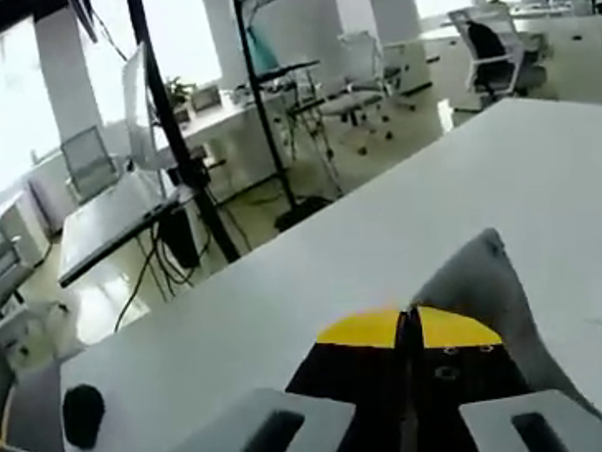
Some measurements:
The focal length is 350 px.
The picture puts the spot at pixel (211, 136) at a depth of 193.5 centimeters.
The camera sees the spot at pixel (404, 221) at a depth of 49.9 centimeters.
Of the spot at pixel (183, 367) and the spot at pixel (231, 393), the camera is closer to the spot at pixel (231, 393).
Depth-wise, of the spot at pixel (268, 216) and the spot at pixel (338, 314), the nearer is the spot at pixel (338, 314).
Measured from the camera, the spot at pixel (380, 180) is 63.7 centimeters away.
